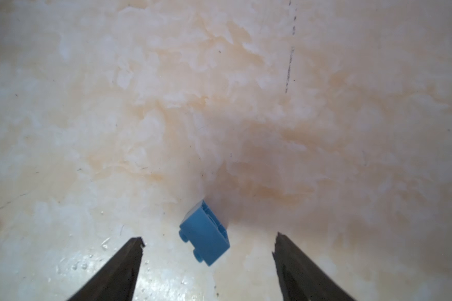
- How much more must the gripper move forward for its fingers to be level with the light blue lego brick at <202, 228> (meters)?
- 0.017 meters.
